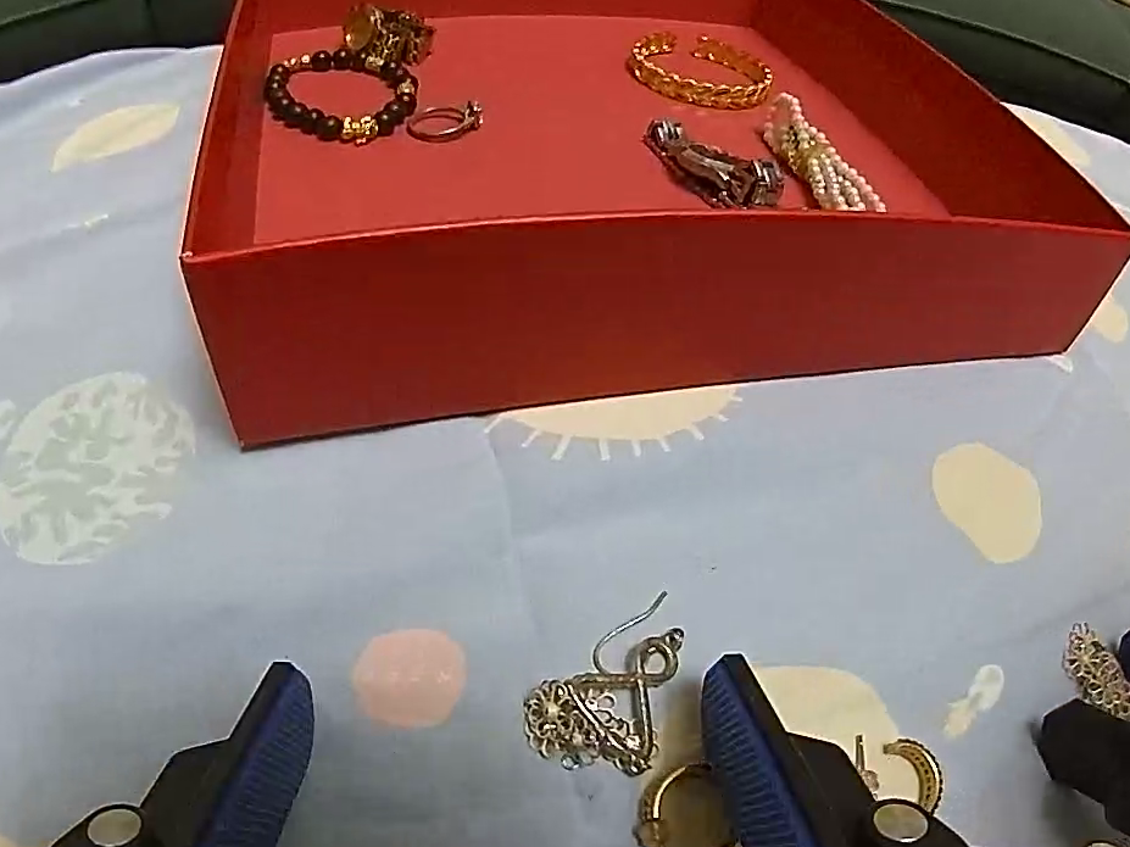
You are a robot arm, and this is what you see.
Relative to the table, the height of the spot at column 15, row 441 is 0.0 inches.
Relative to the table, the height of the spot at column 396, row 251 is 1.8 inches.
